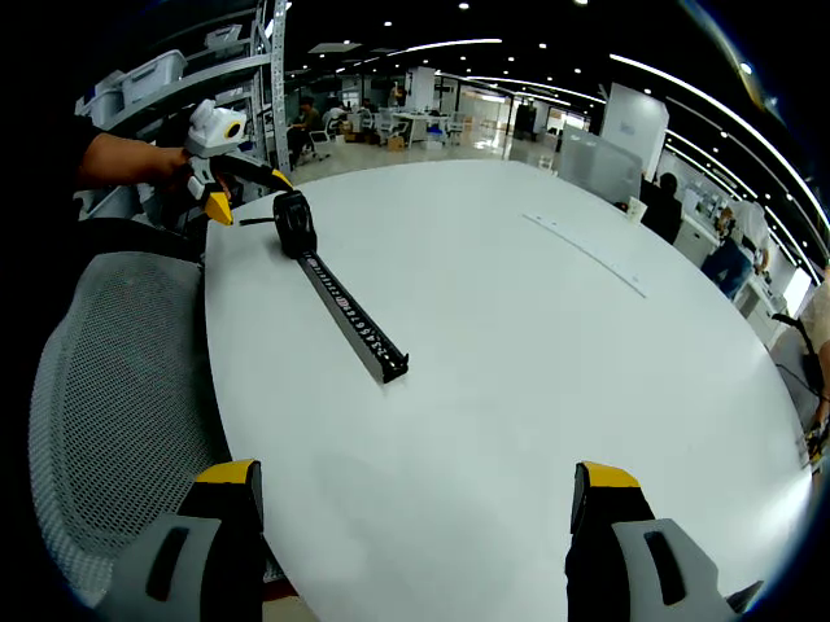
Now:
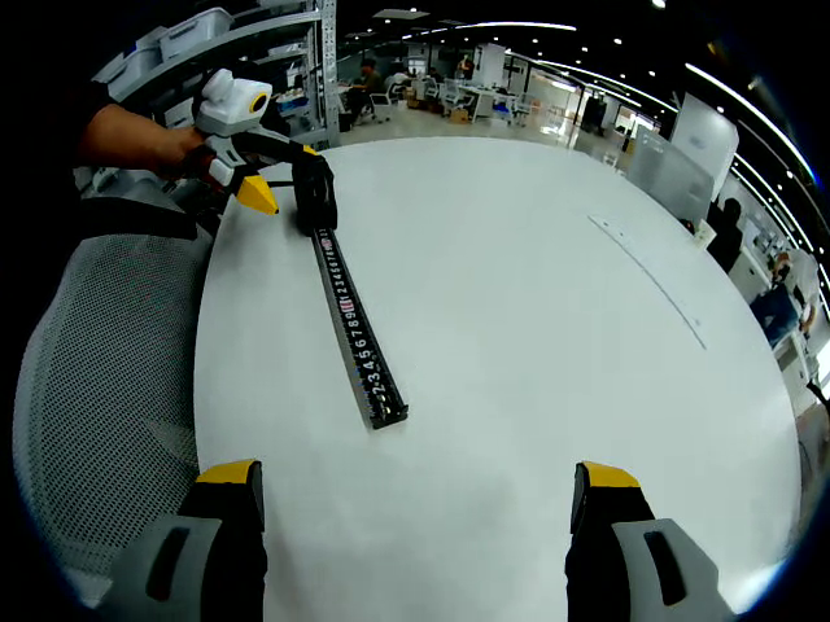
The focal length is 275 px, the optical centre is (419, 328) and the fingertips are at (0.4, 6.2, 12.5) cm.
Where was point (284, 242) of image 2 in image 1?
[273, 265]
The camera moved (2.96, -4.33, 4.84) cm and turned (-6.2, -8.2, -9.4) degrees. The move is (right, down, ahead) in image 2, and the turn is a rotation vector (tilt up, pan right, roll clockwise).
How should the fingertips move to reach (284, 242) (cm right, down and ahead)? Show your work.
Same point in image 1: (273, 265)
Lens distortion: significant, but it mostly cancels in the depth
Without the rotation = (273, 265) rotated by (6.2, 8.2, 9.4) degrees = (330, 218)
Parallax in x = 330 - 284 = 46 px
Pixels from centre = 330 - 419 = -89 px
Depth = (focal length * move right - pixels from centre * move ahead) / parallax = (275 * 2.96 - (-89) * 4.84) / 46 = (814 - (-430.76)) / 46 = 1244.76 / 46 = 27.1 cm
Right of the camera: about -15.1 cm
Down from the camera: about -9.6 cm
From the fingertips = (right, down, depth) - fingertips = (-15.1, -9.6, 27.1) - (0.4, 6.2, 12.5) = (-15.5, -15.8, 14.6) cm
If I closed now, would that point be between the fingertips? no
